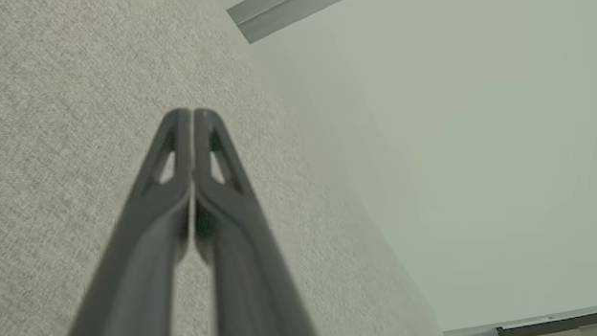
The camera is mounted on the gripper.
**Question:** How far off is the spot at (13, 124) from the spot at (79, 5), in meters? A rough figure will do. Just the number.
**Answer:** 0.09

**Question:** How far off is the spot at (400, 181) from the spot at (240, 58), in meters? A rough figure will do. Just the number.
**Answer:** 0.66

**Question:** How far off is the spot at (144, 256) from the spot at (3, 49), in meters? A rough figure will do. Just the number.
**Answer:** 0.15

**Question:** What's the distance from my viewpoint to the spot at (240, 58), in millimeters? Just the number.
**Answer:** 393

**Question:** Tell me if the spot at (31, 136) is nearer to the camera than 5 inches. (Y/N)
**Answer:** N

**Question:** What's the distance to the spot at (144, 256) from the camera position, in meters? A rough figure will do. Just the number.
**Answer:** 0.07

